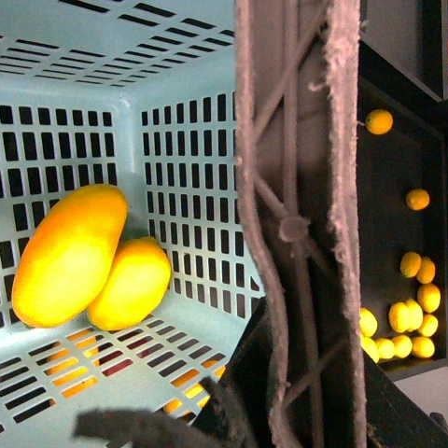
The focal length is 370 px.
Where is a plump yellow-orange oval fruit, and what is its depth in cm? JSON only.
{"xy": [63, 266], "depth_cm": 23.6}
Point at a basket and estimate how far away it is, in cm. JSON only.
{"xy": [77, 92], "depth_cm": 28.7}
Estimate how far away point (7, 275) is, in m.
0.269
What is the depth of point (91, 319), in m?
0.291
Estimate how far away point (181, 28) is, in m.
0.197
